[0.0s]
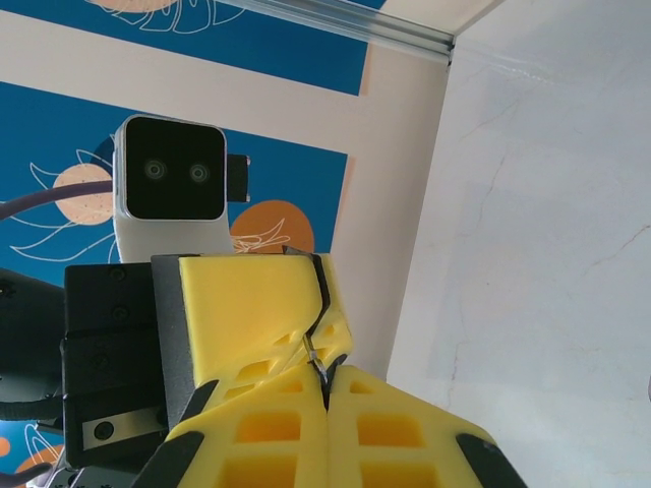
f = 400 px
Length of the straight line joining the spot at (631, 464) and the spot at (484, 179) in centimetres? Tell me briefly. Best guess: 33.9 centimetres.
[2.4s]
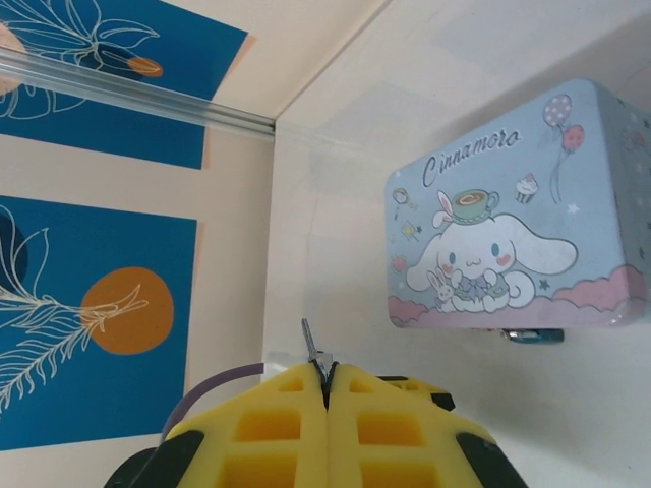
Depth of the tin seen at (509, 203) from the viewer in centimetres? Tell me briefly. About 23.4 centimetres from the camera.
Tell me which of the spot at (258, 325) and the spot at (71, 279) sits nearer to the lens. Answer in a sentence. The nearer one is the spot at (71, 279).
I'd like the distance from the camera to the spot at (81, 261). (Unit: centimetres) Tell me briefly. Around 71.6 centimetres.
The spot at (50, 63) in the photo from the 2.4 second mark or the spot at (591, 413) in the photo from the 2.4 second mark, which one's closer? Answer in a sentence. The spot at (591, 413) in the photo from the 2.4 second mark is closest.
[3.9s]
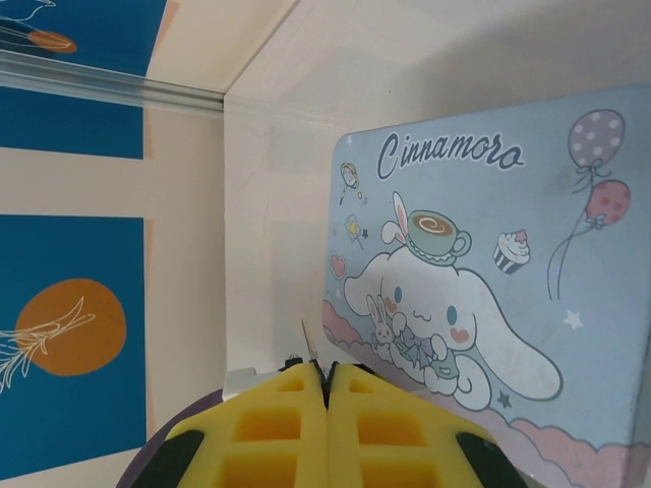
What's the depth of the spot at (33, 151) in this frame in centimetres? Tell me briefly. Approximately 65.1 centimetres.
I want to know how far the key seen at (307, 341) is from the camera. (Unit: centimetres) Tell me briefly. 42.7 centimetres or so.
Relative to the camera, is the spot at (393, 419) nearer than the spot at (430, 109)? Yes.
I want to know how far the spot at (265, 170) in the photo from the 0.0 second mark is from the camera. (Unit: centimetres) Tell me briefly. 71.9 centimetres from the camera.
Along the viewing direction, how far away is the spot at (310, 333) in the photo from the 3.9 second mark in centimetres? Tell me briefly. 43.6 centimetres or so.
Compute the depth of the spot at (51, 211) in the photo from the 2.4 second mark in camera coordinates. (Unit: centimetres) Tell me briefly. Somewhere near 70.3 centimetres.
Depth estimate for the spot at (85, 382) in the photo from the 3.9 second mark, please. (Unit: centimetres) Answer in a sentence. The camera is 67.1 centimetres from the spot at (85, 382) in the photo from the 3.9 second mark.
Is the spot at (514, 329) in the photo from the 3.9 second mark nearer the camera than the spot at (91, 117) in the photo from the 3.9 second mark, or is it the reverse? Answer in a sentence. I'd say the spot at (514, 329) in the photo from the 3.9 second mark.
